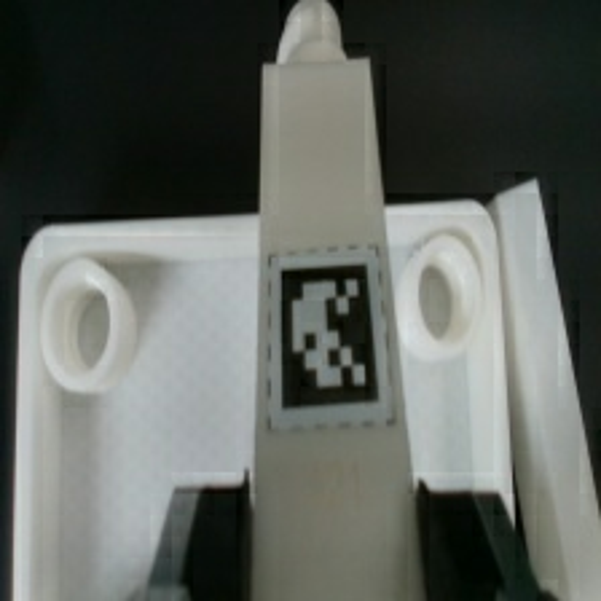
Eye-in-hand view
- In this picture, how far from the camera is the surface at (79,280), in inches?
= 7
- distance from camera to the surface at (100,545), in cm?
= 20
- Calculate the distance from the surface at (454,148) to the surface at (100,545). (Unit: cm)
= 21
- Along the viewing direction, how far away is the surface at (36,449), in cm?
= 19
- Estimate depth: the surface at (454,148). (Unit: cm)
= 23
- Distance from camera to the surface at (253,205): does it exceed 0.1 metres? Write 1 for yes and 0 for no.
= 1
